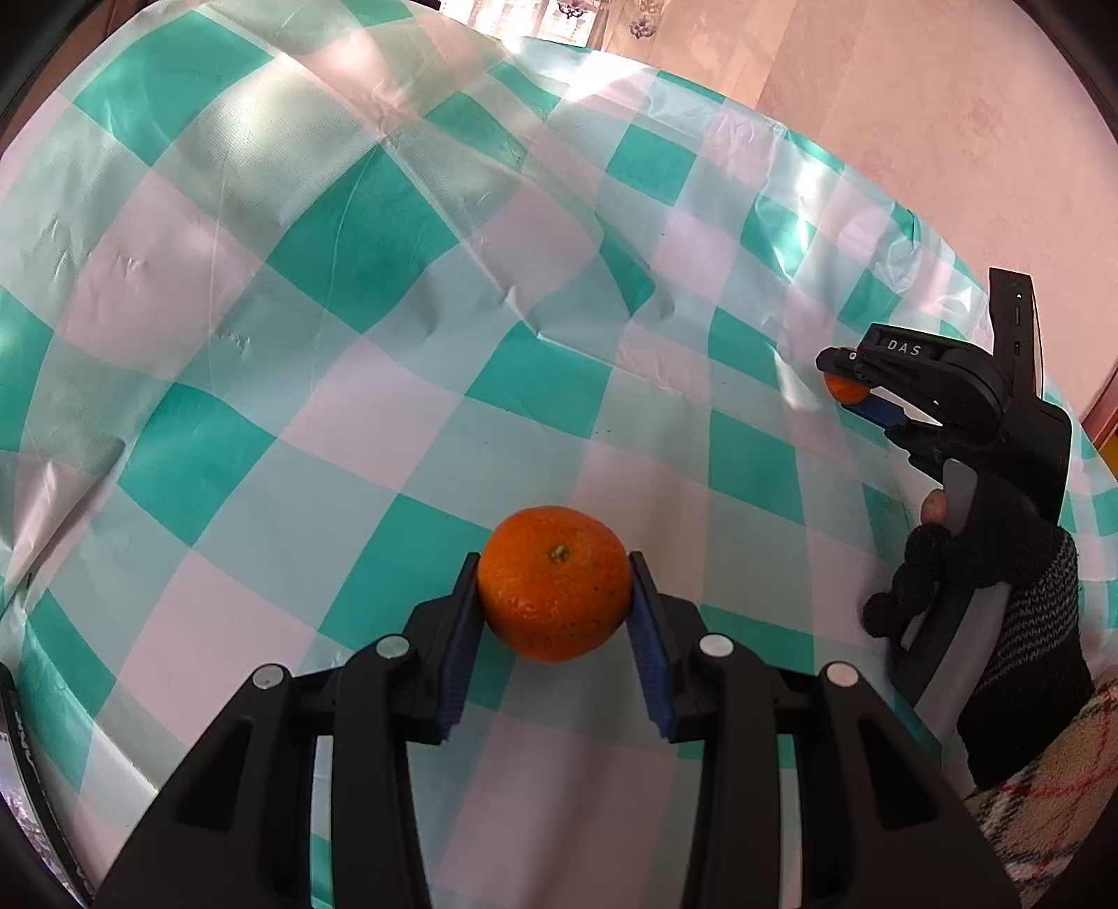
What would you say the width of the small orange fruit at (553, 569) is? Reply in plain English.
Width-wise, the small orange fruit at (553, 569) comes in at 3.7 centimetres.

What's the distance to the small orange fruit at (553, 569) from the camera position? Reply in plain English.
The camera sees the small orange fruit at (553, 569) at a depth of 9.6 centimetres.

